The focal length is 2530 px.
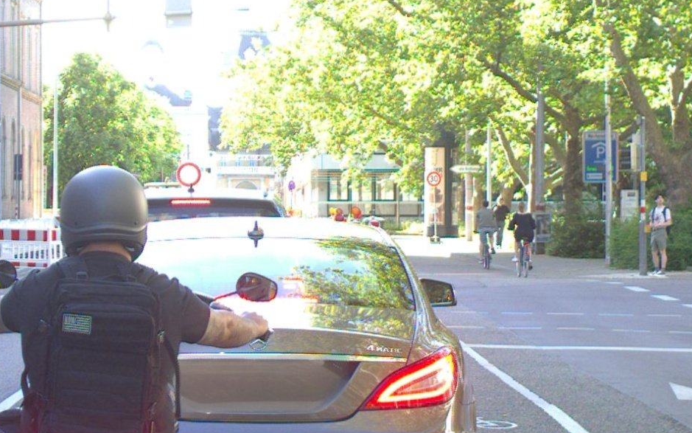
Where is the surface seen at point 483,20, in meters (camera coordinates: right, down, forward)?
(3.93, -5.58, 72.59)

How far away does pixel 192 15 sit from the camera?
178 feet

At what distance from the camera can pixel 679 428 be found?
17558mm

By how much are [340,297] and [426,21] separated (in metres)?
68.8

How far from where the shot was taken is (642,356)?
2572 cm

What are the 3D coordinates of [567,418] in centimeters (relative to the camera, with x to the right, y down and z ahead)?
(158, 143, 1809)

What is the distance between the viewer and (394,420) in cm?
981

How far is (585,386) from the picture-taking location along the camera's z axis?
69.8 feet

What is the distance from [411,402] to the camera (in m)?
9.98

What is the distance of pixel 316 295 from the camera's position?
10.2 m

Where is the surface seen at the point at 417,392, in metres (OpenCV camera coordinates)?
(0.29, 0.70, 10.10)

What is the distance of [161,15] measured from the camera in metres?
54.0

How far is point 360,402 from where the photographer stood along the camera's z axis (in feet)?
32.6
